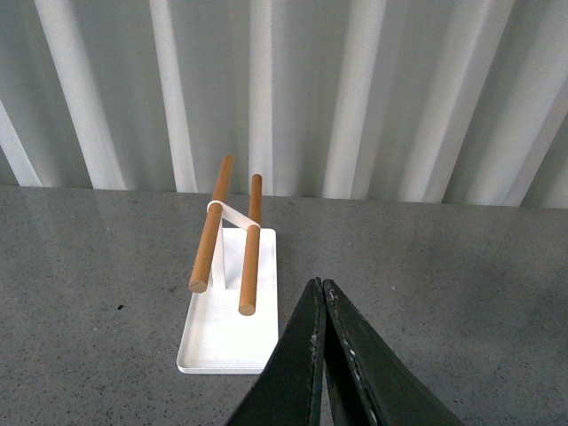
Q1. From where this photo was taken, how far away is point (418, 287)? In inches, please. Just the number.
A1. 19.6

Q2. From where this photo was taken, how far away is point (457, 67)? In inches, please. Just the number.
A2. 21.8

Q3. From where this photo was taken, how far away is point (288, 47)? In inches, please. Just the number.
A3. 20.8

Q4. From where this photo was taken, how far away is point (361, 323)? In inches, please. Just the number.
A4. 3.1

Q5. From where this photo was taken, how far away is point (330, 313)? In inches, please. Just the number.
A5. 3.2

